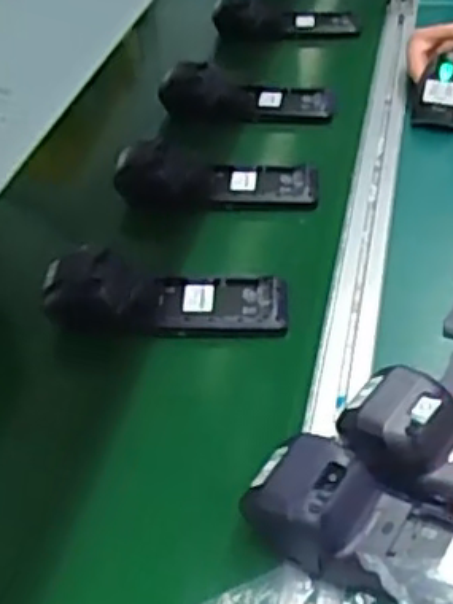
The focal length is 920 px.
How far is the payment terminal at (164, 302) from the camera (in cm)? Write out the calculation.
Edge pixels: (42, 286), (287, 297)
Real span ≈ 23.2 cm
Span in pixels = √((287 - 42)² + (297 - 286)²) = 245 px
Distance from the camera = focal length × real span / span in pixels = 920 × 23.2 / 245 = 87.1 cm
